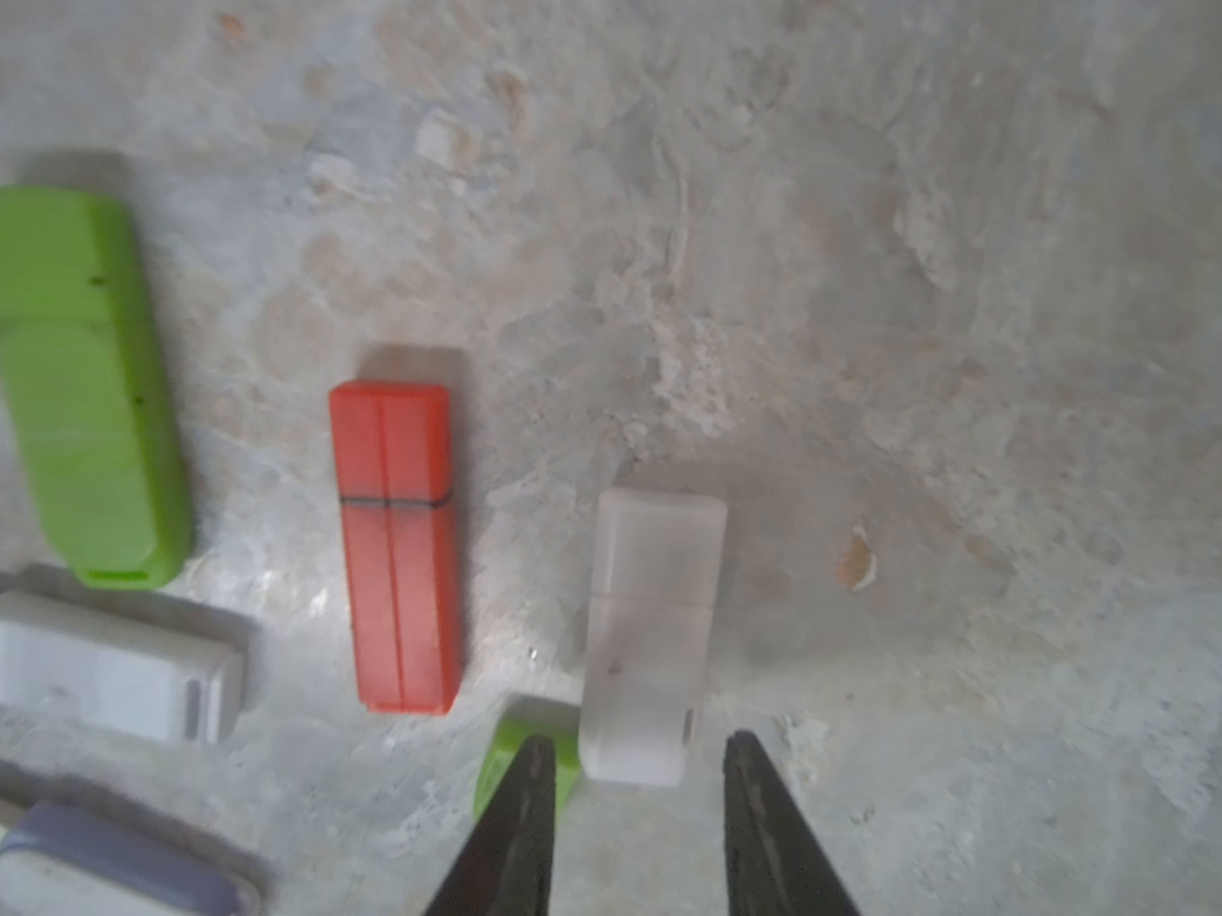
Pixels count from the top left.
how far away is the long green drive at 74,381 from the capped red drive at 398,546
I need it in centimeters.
approx 5.3 cm
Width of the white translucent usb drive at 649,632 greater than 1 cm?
yep
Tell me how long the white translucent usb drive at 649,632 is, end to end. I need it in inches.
Around 2.1 in, longest side.
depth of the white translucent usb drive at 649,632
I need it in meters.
Estimated at 0.102 m.
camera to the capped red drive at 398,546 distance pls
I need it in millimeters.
I'd estimate 96 mm.
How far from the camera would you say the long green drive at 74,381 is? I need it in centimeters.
8.9 cm or so.
